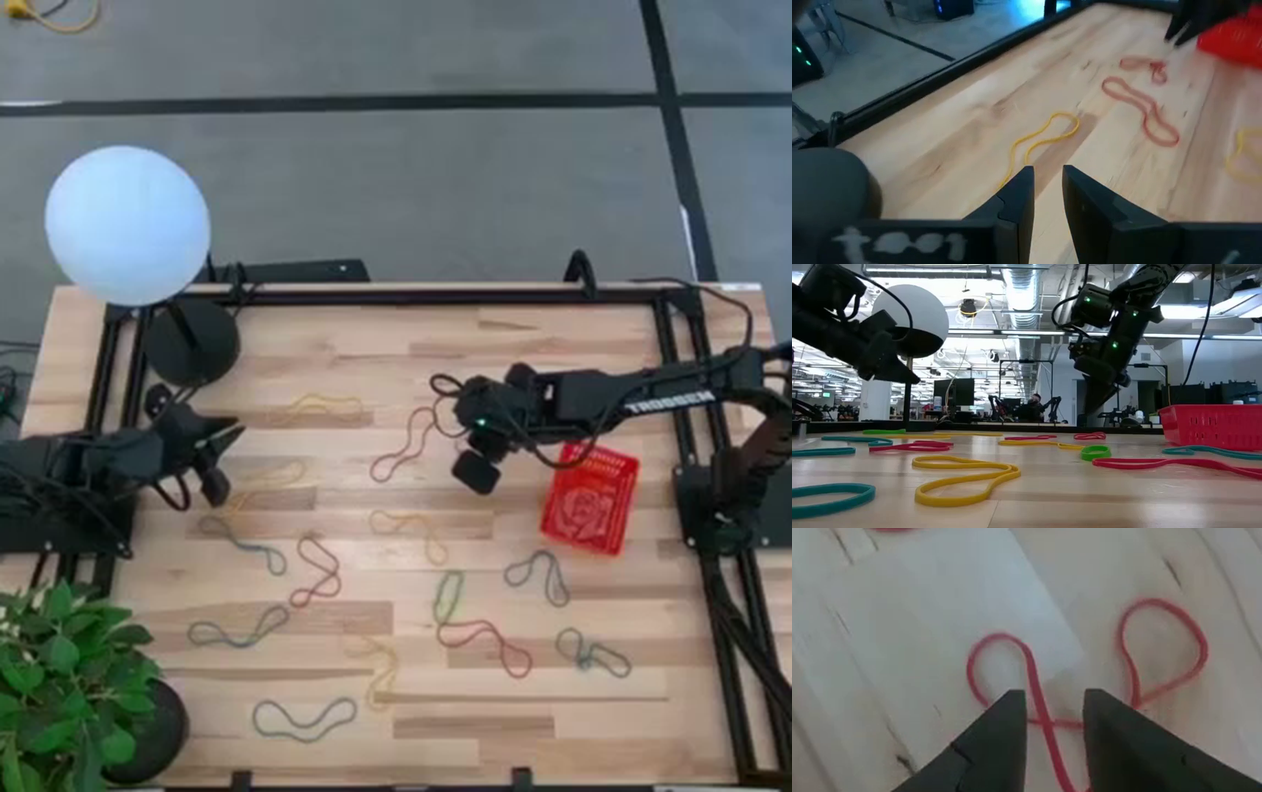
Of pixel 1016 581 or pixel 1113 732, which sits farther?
pixel 1016 581

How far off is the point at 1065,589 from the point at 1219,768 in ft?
0.35

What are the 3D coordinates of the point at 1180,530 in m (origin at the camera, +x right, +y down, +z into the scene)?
(0.058, -0.050, 0.172)

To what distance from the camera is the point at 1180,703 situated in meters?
0.17

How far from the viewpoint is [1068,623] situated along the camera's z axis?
0.17 m

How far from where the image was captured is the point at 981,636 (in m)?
0.16

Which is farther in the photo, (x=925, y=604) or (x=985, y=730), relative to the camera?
(x=925, y=604)

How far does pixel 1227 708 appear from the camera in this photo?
0.17m

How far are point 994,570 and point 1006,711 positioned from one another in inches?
3.30

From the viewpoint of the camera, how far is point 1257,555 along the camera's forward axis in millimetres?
175

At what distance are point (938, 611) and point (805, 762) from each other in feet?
0.22

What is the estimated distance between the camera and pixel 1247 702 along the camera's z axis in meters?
0.17

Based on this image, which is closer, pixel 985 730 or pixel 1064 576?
pixel 985 730

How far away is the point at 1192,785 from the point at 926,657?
0.11 metres

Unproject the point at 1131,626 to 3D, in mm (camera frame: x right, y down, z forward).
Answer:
(38, -12, 167)

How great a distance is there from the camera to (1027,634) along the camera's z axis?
16.3 cm

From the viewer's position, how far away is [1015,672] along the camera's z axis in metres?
0.16

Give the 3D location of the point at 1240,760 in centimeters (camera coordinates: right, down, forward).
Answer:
(7.6, 3.6, 16.8)

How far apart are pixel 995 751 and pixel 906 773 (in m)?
0.09

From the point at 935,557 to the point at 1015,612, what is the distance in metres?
0.04

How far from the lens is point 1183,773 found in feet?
0.22
